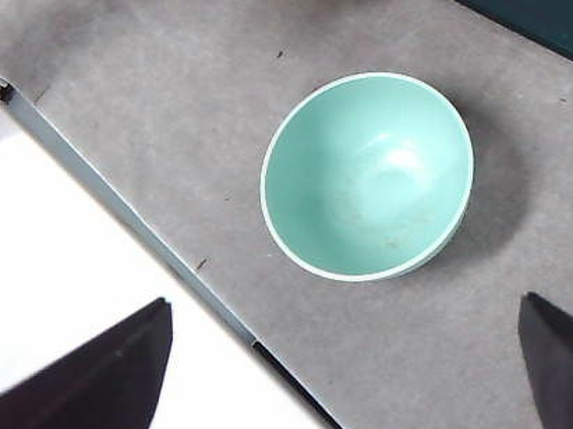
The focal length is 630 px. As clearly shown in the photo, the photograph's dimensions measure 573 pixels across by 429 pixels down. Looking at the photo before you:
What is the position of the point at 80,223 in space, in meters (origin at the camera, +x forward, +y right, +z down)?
(0.470, -0.147, 0.006)

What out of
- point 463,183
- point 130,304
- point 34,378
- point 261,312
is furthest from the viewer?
point 130,304

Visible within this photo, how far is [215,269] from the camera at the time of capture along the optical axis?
1.372 ft

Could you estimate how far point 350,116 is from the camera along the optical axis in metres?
0.379

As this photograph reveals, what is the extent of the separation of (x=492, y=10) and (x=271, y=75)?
0.520ft

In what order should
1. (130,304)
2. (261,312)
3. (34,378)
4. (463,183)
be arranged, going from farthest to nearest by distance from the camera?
(130,304), (261,312), (463,183), (34,378)

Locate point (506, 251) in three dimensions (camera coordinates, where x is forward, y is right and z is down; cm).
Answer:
(34.6, 12.3, 2.1)

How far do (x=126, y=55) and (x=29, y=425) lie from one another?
1.506 ft

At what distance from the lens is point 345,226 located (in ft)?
1.245

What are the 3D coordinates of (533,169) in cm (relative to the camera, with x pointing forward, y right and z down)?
(35.2, 14.2, -2.6)

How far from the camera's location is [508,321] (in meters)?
0.335

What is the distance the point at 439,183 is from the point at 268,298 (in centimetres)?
12.8

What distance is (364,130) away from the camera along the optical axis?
387mm

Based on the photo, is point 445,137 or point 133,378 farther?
point 445,137

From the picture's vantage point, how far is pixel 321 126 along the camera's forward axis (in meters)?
0.376

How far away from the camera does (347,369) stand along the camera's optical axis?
1.195ft

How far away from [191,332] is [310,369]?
0.083m

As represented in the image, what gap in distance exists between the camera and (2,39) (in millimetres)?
569

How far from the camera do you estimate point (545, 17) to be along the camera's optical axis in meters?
0.369

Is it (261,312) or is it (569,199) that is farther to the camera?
(261,312)

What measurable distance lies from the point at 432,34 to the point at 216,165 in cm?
17.2

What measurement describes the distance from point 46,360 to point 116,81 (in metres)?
0.210

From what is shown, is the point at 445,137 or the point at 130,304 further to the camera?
the point at 130,304
